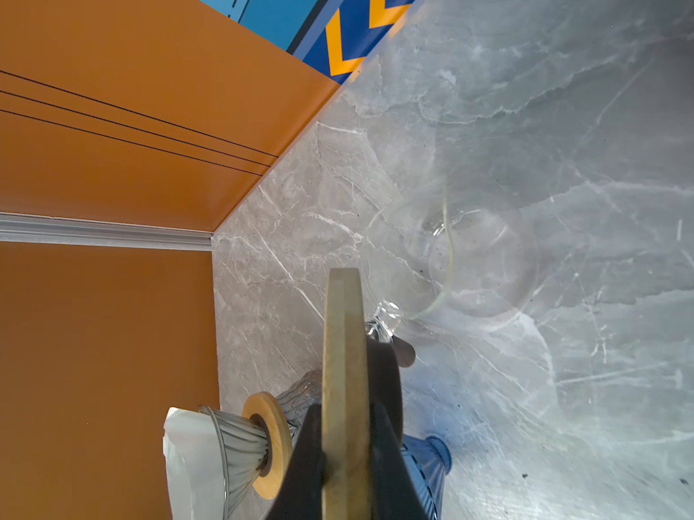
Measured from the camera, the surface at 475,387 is 263 millimetres away.
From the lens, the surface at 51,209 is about 622 millimetres away.
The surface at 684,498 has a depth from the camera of 170 millimetres.
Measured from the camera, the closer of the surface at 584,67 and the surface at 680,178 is the surface at 680,178.
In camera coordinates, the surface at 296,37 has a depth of 372 millimetres.
